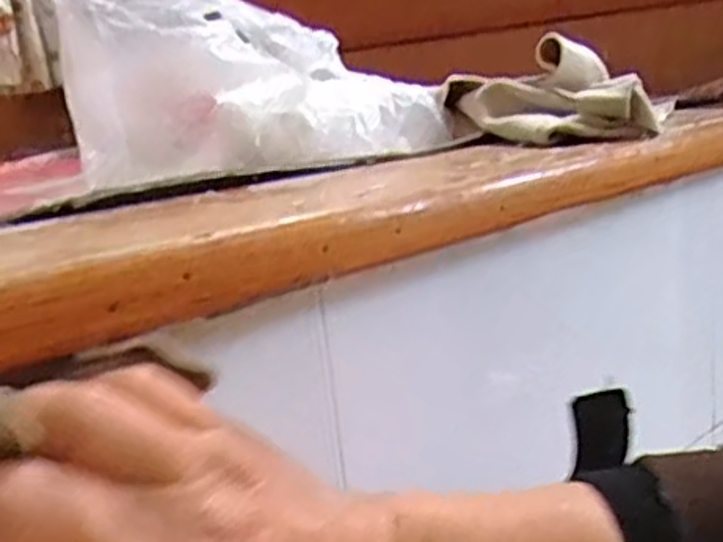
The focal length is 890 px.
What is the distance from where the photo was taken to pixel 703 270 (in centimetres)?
66.4

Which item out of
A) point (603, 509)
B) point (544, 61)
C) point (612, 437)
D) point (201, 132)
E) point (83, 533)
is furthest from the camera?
point (544, 61)

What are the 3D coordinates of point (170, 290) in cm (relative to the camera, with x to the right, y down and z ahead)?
(-4.9, 0.5, 23.8)

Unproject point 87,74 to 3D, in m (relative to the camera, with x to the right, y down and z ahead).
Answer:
(-0.134, -0.096, 0.470)

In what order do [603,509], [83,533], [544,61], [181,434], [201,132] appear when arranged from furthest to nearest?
[544,61], [201,132], [603,509], [181,434], [83,533]

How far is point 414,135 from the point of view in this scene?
0.50 m

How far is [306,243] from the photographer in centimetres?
26.7

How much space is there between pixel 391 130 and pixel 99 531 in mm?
316

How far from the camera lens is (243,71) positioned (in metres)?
0.45

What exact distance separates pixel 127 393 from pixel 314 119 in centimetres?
25.8

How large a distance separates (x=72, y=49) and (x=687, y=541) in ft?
1.23

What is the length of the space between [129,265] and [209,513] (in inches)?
2.57

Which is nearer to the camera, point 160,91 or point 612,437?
point 612,437

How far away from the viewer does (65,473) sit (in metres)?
0.19

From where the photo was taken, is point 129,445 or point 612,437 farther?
point 612,437

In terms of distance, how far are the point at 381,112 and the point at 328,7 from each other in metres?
0.48

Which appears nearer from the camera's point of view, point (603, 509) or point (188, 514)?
point (188, 514)

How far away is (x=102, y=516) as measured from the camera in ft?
0.63

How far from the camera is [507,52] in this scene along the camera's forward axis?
0.84 meters

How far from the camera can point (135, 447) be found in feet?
0.67

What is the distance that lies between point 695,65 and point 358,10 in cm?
33.5

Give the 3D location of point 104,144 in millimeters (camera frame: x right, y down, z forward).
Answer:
(-128, -63, 475)

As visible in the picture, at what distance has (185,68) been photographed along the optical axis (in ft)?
1.49
